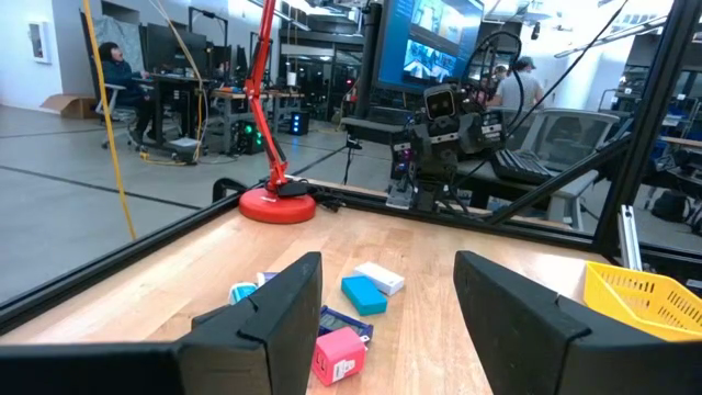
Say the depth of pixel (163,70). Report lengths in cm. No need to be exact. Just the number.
367
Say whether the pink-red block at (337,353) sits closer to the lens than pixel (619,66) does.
Yes
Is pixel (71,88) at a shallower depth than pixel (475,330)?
No
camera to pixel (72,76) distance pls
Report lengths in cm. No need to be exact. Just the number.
505
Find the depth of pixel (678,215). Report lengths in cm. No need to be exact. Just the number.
365
